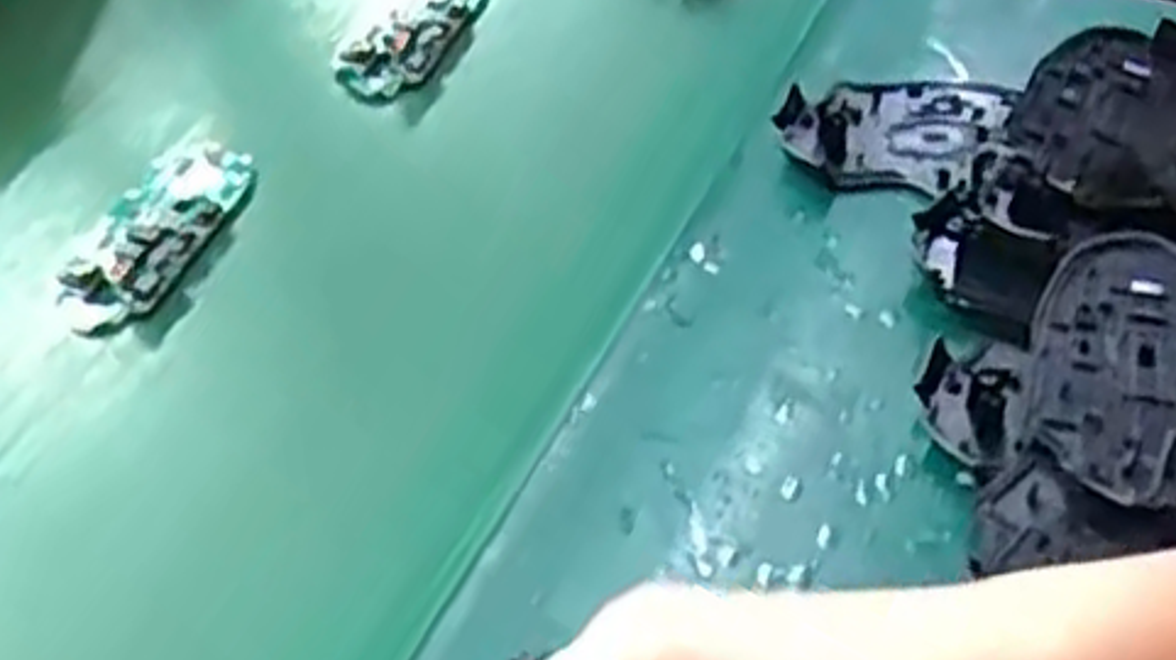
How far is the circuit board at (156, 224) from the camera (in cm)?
57.5
